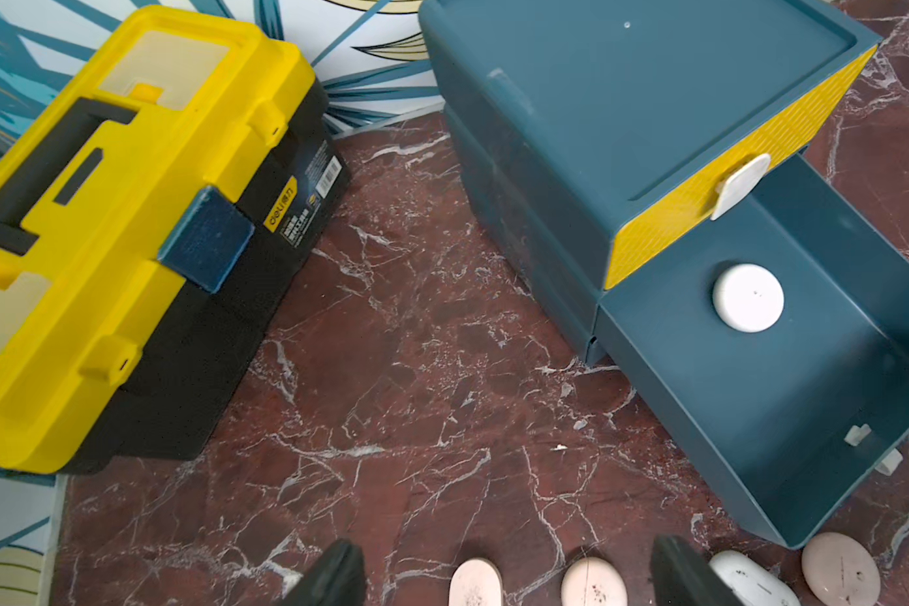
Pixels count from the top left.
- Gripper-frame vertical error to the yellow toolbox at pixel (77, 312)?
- Down by 4.4 cm
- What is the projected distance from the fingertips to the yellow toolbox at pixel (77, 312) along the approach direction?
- 19.1 cm
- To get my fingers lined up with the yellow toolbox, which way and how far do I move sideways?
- Left by 27.9 cm
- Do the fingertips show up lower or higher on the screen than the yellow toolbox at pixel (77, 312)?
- Lower
